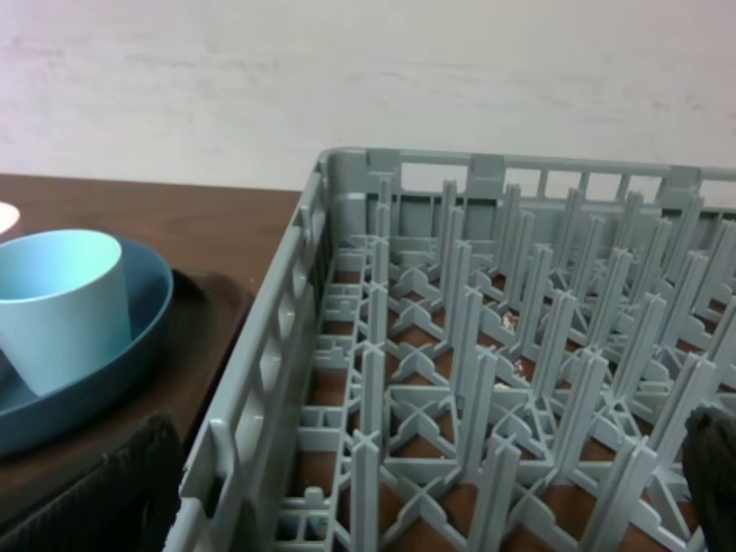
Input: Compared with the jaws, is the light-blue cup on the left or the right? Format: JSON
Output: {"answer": "left"}
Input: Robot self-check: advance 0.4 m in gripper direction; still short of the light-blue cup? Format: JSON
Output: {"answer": false}
